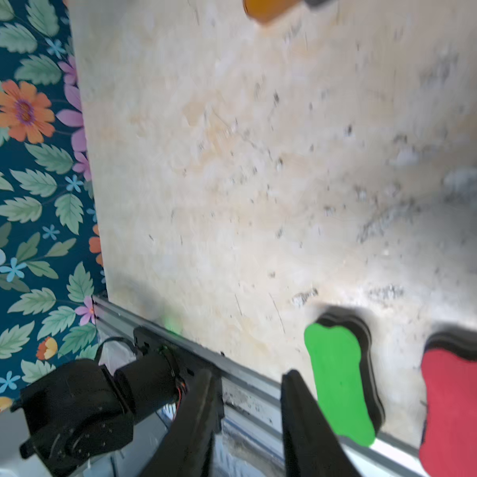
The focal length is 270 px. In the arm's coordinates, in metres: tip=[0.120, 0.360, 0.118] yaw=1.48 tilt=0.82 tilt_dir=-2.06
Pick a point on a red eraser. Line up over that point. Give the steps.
Red eraser: at (473, 390)
Spot straight below the gripper: (363, 293)
Offset right in the image ≈ 0.058 m
Offset up in the image ≈ -0.024 m
Image right, in the arm's axes = (cos(yaw), sin(yaw)) = (cos(1.48), sin(1.48)) = (0.091, 0.996)
Image up, in the arm's axes = (-sin(yaw), cos(yaw)) = (-0.996, 0.091)
Move = offset right · image right + offset up · image up = 0.058 · (0.091, 0.996) + (-0.024) · (-0.996, 0.091) = (0.029, 0.056) m
Target = tip + move = (0.120, 0.360) + (0.029, 0.056) = (0.149, 0.416) m
Distance to move = √(0.029² + 0.056²) = 0.063 m
Lined up already (within 0.02 m)? 0.063 ≥ 0.02, so no
